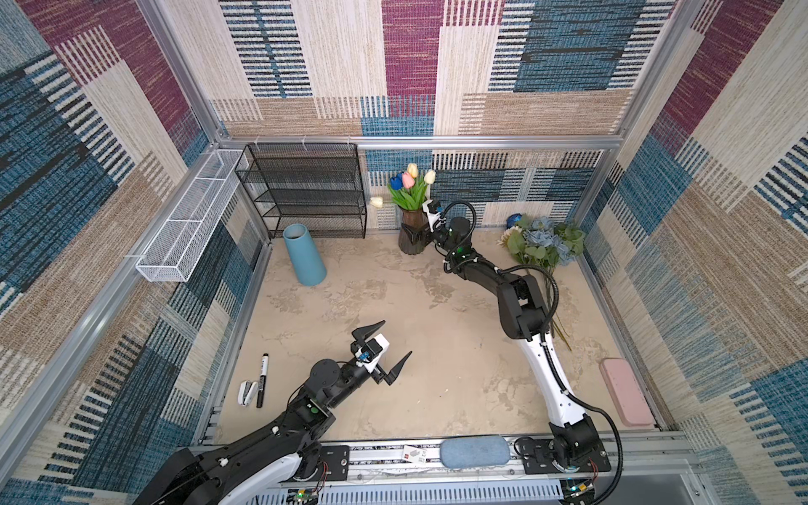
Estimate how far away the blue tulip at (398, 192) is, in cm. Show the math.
Endpoints: (393, 176), (403, 209)
True size ≈ 11.1 cm
Size in pixels = √((403 - 393)² + (209 - 176)²) = 34 px
Focal length ≈ 320 px
Distance = focal length · true size / size in pixels = 320 · 11.1 / 34 = 104.5 cm
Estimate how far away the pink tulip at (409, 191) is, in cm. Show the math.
Endpoints: (409, 173), (409, 209)
True size ≈ 11.7 cm
Size in pixels = 209 - 173 = 36 px
Distance = focal length · true size / size in pixels = 320 · 11.7 / 36 = 104.0 cm
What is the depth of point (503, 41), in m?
0.78
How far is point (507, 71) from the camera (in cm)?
84.2
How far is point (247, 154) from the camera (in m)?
0.94
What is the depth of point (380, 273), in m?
1.13
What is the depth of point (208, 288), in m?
0.91
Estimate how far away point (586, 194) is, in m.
1.15
